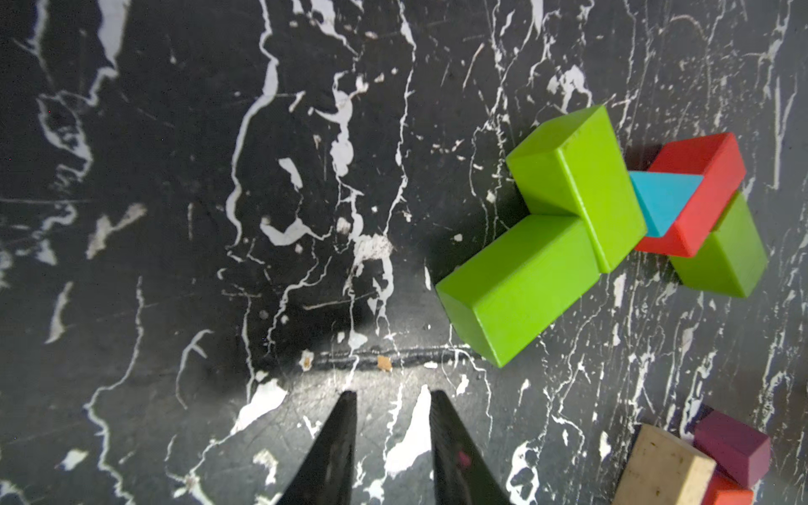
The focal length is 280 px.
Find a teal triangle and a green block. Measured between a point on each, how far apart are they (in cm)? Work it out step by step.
Teal triangle: pixel (663, 190), depth ≈ 12.8 cm
Green block: pixel (565, 163), depth ≈ 10.6 cm
Difference in the image plane ≈ 5.8 cm
Depth difference = 12.8 - 10.6 = 2.2 cm
Total distance = sqrt(difference in the image plane^2 + depth difference^2) = sqrt(5.8^2 + 2.2^2) = 6.2 cm
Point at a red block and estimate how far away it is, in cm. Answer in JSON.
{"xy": [708, 156], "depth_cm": 14.3}
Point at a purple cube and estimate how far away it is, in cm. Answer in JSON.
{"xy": [722, 432], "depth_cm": 21.4}
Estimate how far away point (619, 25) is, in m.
0.145
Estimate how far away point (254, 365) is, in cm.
10.5
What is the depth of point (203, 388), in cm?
10.0
